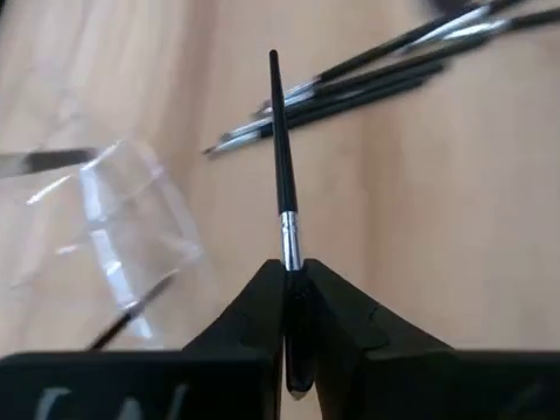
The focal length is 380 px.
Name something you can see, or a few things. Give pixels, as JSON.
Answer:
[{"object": "clear plastic cup", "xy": [118, 222]}, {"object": "long dark handle", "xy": [277, 106]}, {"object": "slim dark makeup brush", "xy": [280, 153]}]

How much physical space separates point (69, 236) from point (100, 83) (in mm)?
133

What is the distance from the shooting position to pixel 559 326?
16.8 cm

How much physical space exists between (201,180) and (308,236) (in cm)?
8.3

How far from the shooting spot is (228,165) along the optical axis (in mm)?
246

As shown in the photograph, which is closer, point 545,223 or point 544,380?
point 544,380

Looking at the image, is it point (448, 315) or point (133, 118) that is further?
point (133, 118)

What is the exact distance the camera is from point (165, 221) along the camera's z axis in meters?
0.245

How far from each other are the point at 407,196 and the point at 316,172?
0.053 meters

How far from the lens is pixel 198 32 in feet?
0.970

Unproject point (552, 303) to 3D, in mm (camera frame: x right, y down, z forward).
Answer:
(120, 42, 172)

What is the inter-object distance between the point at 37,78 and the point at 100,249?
20.2 centimetres

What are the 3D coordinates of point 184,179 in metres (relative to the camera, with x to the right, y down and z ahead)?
(-0.064, -0.021, 0.252)

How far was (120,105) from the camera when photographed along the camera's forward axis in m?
0.294

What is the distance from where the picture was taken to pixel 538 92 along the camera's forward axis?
0.205 meters

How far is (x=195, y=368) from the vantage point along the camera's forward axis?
3.4cm

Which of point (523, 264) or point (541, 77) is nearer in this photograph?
point (523, 264)

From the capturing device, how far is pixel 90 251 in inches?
10.05
